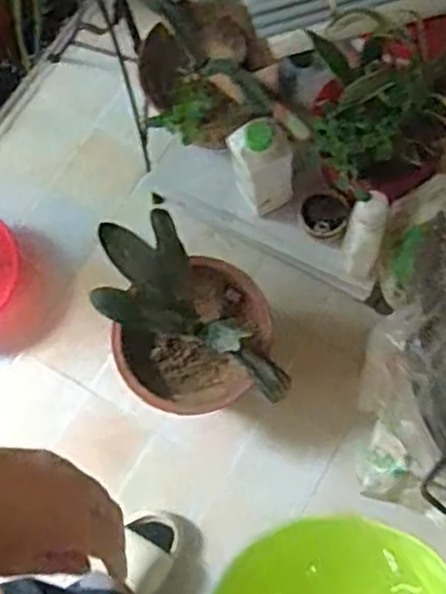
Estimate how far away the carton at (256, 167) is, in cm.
118.2
